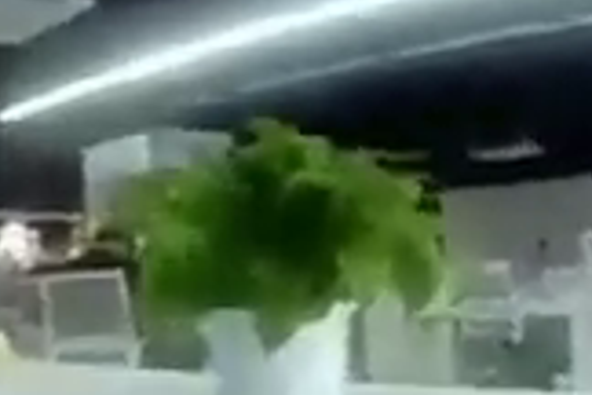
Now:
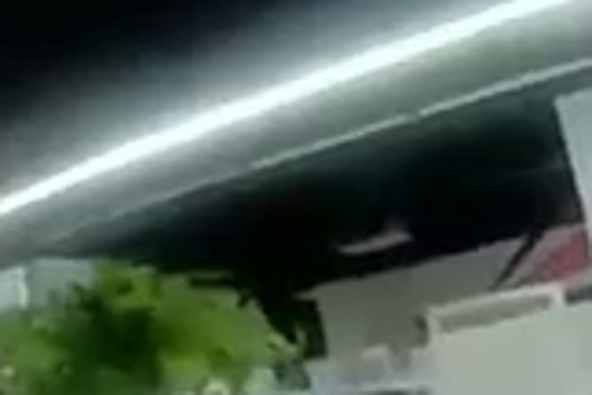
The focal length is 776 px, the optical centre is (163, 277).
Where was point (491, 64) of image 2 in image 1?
out of view
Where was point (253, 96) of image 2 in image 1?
out of view
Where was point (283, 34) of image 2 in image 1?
out of view
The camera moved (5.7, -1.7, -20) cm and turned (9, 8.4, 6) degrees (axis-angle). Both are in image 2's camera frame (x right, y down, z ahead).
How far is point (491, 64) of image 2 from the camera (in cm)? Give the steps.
Same point in image 1: out of view, so can't triangulate
Depth by eye ≈ 410.2 cm
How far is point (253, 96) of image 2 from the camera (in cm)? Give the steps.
Same point in image 1: out of view, so can't triangulate
Depth by eye ≈ 402.5 cm
